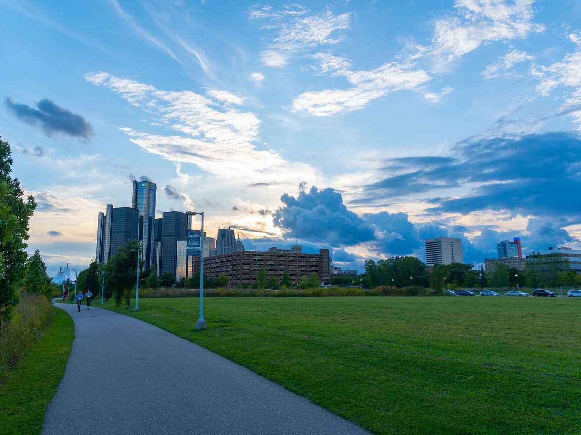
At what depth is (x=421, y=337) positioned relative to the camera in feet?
56.7

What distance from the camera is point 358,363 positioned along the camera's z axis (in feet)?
39.7

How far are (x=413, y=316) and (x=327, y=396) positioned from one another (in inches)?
832

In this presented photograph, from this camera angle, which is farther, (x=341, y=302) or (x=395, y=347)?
(x=341, y=302)

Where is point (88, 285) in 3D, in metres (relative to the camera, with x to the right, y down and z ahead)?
(-35.78, 12.08, 76.42)

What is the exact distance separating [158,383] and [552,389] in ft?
28.7

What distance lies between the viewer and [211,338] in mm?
18584

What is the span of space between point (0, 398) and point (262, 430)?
6024 mm

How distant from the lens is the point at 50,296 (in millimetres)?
50937

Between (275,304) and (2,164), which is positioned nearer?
(2,164)

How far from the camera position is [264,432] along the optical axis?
6.99 metres

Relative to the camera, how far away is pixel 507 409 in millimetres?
7870

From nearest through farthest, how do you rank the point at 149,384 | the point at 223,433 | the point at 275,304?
1. the point at 223,433
2. the point at 149,384
3. the point at 275,304

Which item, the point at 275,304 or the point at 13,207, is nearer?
the point at 13,207

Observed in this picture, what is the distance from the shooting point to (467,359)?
465 inches

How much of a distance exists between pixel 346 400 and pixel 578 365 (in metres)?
6.93

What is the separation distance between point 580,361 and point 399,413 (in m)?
7.19

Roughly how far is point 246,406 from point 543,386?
630cm

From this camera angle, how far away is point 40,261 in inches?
1993

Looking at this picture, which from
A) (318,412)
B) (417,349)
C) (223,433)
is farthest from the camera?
(417,349)

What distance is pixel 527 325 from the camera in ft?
73.8

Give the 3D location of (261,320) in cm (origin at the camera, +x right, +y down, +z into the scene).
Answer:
(-169, 605, 2521)

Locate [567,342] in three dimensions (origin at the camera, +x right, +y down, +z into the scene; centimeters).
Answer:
(1019, 463, 1580)
